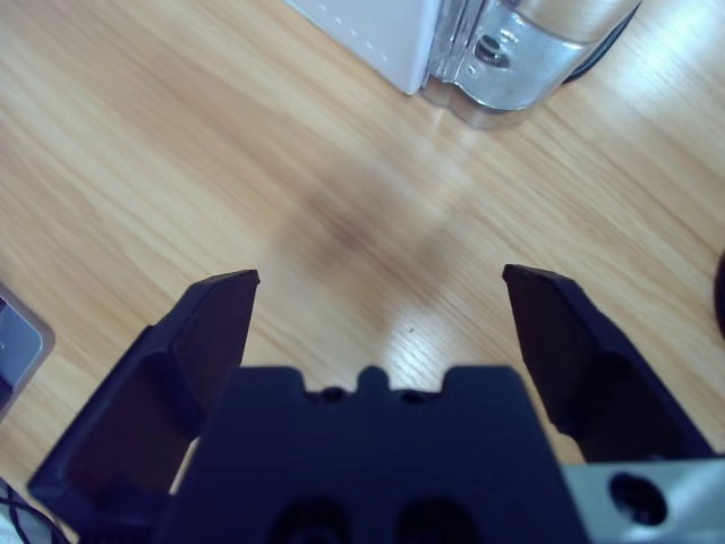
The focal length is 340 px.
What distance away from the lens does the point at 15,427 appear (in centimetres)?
22.0

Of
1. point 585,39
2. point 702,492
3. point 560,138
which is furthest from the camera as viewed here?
point 560,138

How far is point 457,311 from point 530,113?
13.5 centimetres

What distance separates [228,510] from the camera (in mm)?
41

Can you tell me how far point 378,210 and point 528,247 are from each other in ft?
0.328

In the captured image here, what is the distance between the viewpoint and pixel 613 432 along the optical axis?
0.073 metres

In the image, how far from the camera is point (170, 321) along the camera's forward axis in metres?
0.080

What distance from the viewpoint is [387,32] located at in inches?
6.87

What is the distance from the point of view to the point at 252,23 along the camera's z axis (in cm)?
21.7

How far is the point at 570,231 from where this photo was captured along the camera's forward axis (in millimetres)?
218

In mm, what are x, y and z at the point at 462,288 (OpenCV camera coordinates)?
(59, 0, 219)

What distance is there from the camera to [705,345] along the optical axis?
0.718 ft

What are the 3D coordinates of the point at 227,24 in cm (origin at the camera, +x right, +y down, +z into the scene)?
(-9.5, -17.2, 21.7)

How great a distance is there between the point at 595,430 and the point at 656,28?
0.936 feet

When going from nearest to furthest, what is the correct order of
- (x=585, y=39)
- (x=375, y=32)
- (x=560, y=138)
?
1. (x=585, y=39)
2. (x=375, y=32)
3. (x=560, y=138)

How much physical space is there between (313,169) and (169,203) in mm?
96

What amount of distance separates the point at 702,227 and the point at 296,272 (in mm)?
270

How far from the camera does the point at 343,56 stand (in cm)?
21.7

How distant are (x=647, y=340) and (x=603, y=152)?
12.6 cm

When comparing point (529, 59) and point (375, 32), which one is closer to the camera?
point (529, 59)

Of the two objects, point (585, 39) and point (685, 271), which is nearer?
point (585, 39)

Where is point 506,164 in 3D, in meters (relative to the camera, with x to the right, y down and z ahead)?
(0.087, -0.080, 0.218)

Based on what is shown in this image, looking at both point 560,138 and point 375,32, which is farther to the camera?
point 560,138
